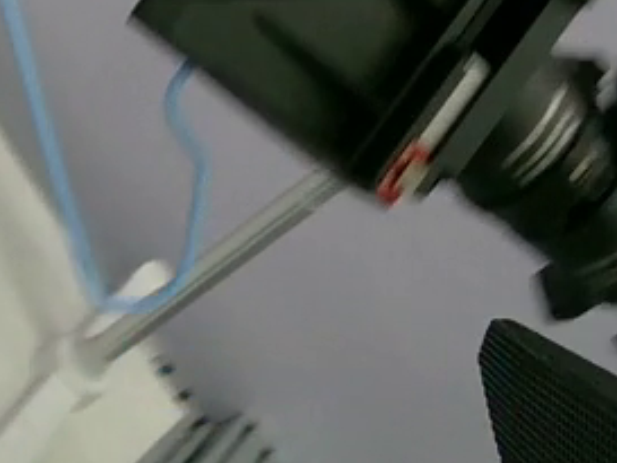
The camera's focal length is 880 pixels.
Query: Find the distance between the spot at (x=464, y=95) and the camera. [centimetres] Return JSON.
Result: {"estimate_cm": 26.7}
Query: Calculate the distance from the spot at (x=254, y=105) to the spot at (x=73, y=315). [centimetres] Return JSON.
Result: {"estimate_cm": 50.9}
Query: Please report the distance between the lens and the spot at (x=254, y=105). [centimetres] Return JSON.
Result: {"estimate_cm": 26.9}
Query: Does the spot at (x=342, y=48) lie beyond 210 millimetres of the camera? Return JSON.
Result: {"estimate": true}
